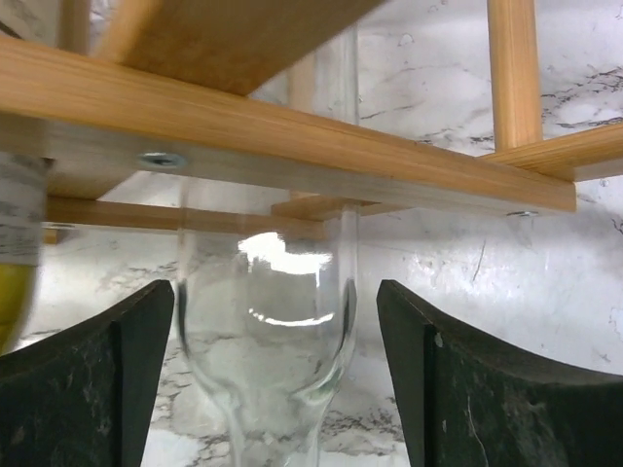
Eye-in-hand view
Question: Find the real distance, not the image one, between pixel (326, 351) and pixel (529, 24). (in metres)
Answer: 0.125 metres

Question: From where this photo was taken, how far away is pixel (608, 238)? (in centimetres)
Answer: 20.0 centimetres

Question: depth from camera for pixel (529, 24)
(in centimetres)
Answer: 12.7 centimetres

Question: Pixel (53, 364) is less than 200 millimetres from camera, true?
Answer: Yes

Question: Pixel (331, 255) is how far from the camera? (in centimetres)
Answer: 15.5 centimetres

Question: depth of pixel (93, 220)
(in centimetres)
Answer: 14.4 centimetres

